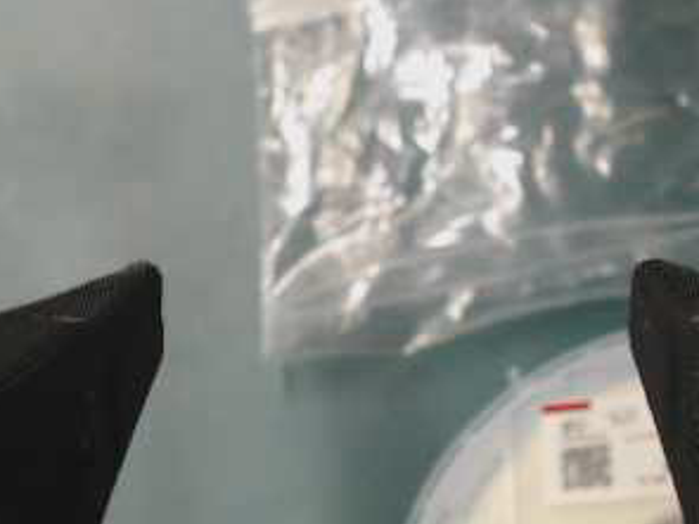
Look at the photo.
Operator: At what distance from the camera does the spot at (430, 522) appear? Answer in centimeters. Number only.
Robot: 42.5
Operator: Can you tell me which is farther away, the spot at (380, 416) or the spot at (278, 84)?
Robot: spot at (278, 84)
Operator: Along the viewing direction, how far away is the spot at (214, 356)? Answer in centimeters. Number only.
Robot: 49.9
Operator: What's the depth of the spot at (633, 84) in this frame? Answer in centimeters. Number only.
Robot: 52.3
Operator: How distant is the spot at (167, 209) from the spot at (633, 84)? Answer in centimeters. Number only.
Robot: 16.9
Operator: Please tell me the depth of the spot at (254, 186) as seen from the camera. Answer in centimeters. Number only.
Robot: 54.5
